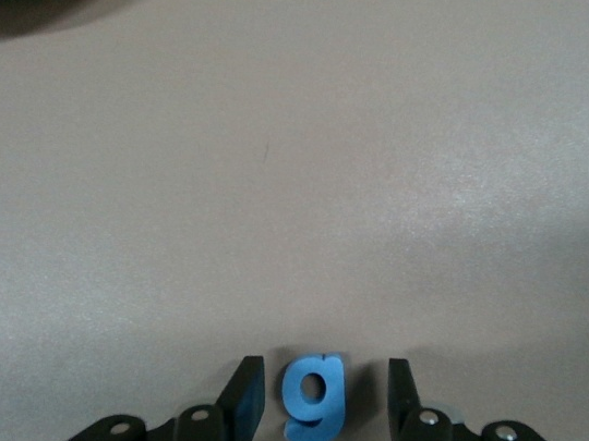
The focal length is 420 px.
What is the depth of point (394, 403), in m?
0.139
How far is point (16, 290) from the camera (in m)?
0.163
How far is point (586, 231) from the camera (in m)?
0.182
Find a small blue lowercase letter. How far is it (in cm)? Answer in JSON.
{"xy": [315, 403], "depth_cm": 16.2}
